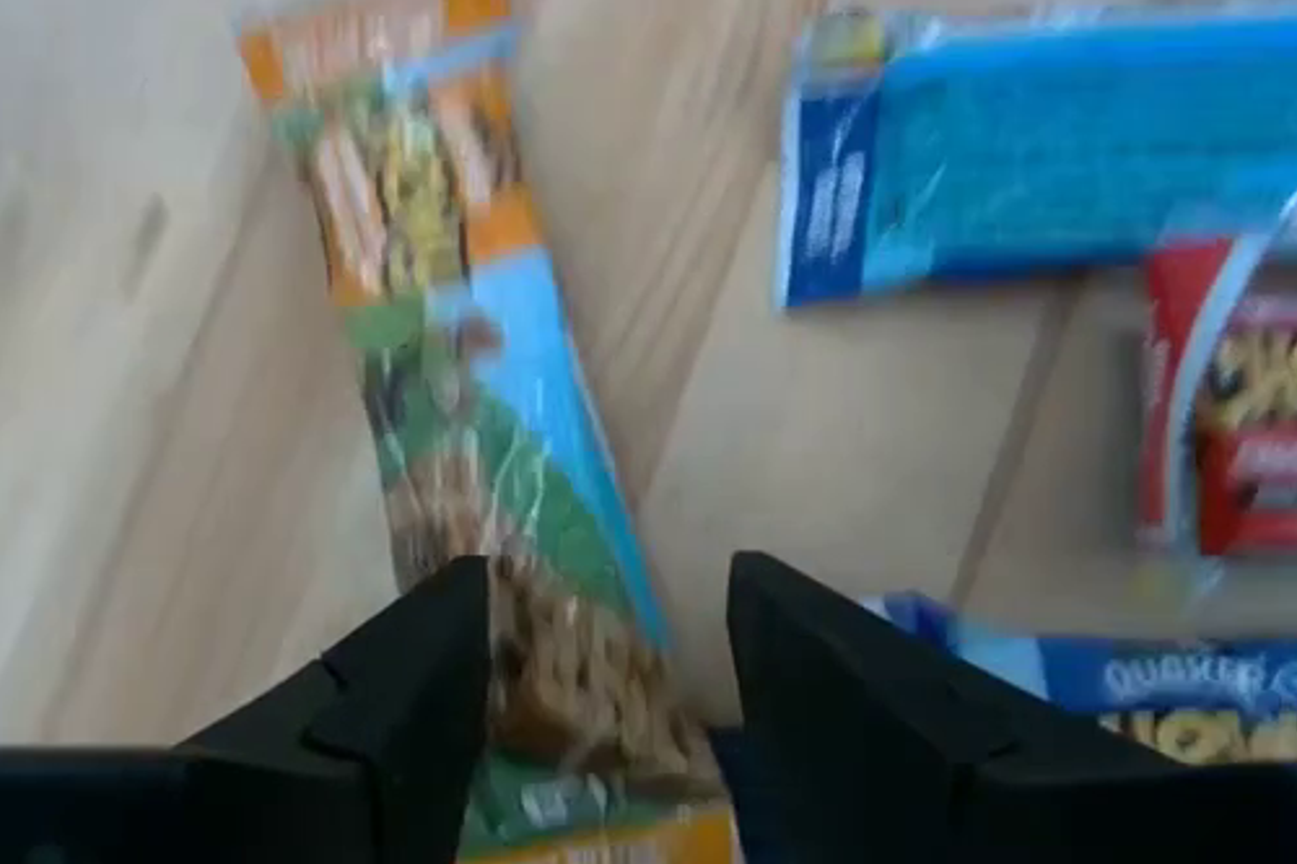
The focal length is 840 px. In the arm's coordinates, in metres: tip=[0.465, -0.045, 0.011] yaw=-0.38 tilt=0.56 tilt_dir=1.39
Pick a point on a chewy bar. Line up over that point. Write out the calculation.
Chewy bar: pixel (597, 826)
Spot straight below the gripper: (615, 596)
Error right in the image ≈ -0.003 m
Error up in the image ≈ -0.029 m
Image right, in the arm's axes = (cos(yaw), sin(yaw)) = (cos(-0.38), sin(-0.38)) = (0.929, -0.371)
Image up, in the arm's axes = (-sin(yaw), cos(yaw)) = (0.371, 0.929)
Move = error right * image right + error up * image up = -0.003 * (0.929, -0.371) + (-0.029) * (0.371, 0.929) = (-0.014, -0.026) m
New position = tip + move = (0.465, -0.045) + (-0.014, -0.026) = (0.451, -0.071) m
Distance to move = sqrt((-0.014)^2 + (-0.026)^2) = 0.030 m
Lined up before moving (within 0.02 m)? 0.030 >= 0.02, so no
